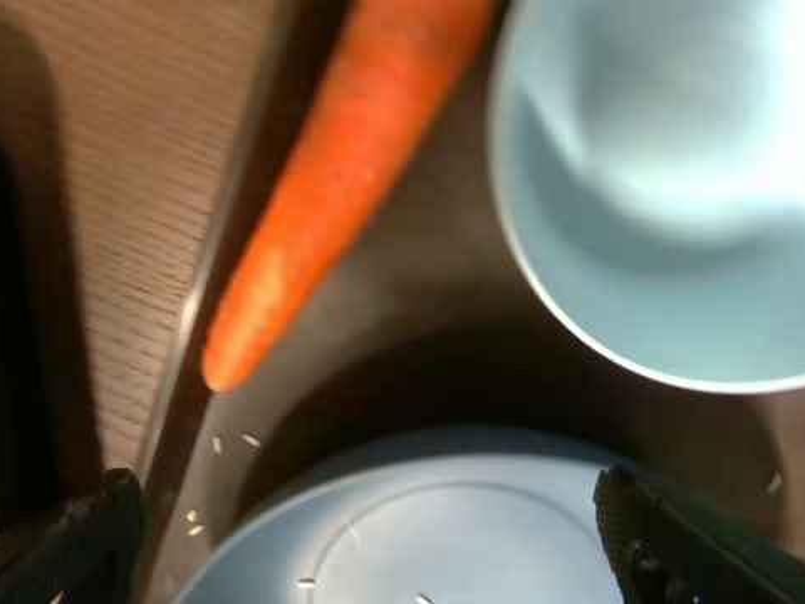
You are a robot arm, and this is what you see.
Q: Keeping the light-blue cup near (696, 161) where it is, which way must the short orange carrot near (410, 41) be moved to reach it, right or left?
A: right
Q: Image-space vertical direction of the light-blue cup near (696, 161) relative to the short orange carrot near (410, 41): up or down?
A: down
